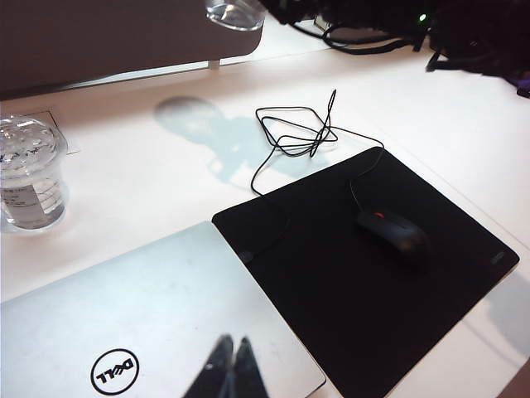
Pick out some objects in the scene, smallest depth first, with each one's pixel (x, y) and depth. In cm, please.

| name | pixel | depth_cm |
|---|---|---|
| silver Dell laptop | [146, 321] | 37.4 |
| black mouse pad | [367, 317] | 44.1 |
| black computer mouse | [412, 245] | 49.5 |
| dark desk divider panel | [45, 45] | 54.9 |

